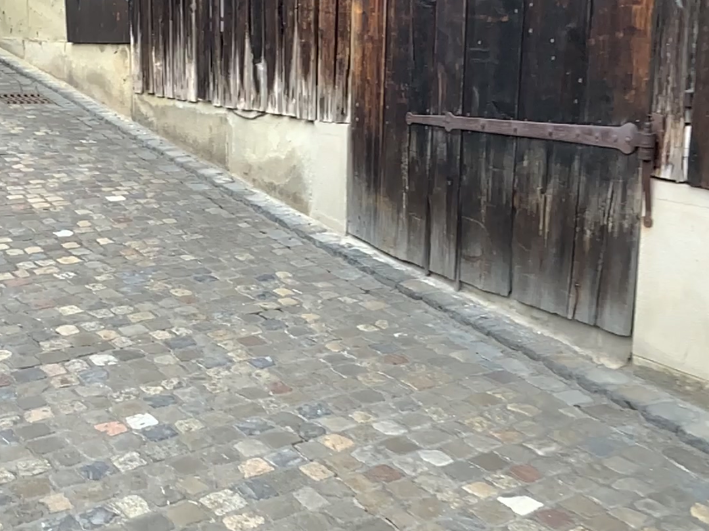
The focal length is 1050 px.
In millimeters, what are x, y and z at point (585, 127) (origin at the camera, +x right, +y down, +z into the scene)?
(776, -470, 3664)

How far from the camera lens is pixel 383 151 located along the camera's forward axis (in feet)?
15.6

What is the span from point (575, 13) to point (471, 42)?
0.58 meters

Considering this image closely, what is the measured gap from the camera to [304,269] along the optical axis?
15.4 ft

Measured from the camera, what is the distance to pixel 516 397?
347cm

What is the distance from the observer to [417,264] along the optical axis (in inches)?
184

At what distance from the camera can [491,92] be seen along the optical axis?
4063mm

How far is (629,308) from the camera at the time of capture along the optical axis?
3.60 meters

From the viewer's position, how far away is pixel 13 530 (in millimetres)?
2478

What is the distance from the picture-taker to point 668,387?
3.49 meters

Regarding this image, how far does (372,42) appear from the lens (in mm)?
4706

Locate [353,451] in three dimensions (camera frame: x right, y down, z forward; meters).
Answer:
(0.00, 0.54, 3.03)

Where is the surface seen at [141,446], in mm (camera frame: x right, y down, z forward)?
(-605, 517, 2941)
